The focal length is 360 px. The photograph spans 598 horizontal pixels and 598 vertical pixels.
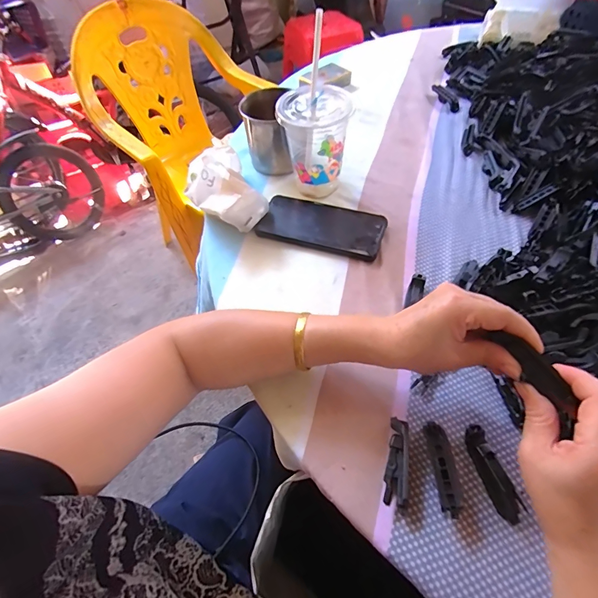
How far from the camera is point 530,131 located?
0.53 meters

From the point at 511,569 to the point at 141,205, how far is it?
1734 millimetres

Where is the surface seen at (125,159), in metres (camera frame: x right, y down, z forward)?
(-0.747, -0.602, 1.552)

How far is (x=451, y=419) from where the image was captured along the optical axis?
1.107ft

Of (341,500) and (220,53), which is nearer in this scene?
(341,500)

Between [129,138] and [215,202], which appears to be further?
[129,138]

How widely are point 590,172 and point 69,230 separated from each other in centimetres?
167.9

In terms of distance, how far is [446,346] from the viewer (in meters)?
0.28

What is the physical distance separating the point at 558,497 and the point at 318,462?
0.18 m

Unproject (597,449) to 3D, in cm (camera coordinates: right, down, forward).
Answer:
(17.9, 9.0, 21.7)

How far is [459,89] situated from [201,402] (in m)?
1.04

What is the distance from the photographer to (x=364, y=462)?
0.32 meters

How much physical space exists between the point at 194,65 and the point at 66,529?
2.40 metres

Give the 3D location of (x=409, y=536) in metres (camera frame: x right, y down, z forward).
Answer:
(0.089, 0.191, 0.290)

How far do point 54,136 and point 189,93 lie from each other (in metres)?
0.60

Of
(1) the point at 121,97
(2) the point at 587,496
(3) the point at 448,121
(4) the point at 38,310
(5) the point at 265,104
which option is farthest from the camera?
(4) the point at 38,310

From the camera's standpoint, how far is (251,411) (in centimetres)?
62.9

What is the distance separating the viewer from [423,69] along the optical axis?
27.41 inches

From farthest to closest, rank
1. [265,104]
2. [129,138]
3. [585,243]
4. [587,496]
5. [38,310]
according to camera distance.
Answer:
[38,310] > [129,138] > [265,104] > [585,243] > [587,496]

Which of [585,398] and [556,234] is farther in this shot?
[556,234]

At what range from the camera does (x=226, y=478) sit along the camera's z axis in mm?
535

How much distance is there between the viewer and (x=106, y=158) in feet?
5.08

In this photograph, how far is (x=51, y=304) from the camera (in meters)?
1.34
